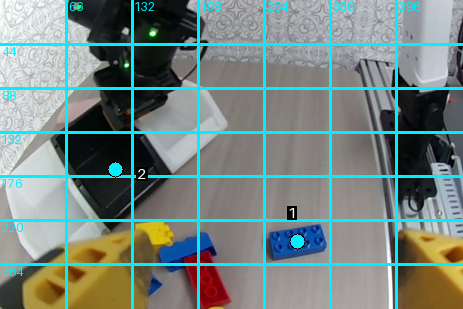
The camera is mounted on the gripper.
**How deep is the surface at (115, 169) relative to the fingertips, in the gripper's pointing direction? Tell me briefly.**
Looks like 24.0 centimetres.

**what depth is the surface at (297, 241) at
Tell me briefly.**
Roughly 28.9 centimetres.

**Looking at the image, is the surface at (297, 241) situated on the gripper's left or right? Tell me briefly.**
Should be right.

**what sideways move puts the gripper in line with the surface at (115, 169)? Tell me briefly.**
Looks like 24.0 centimetres to the left.

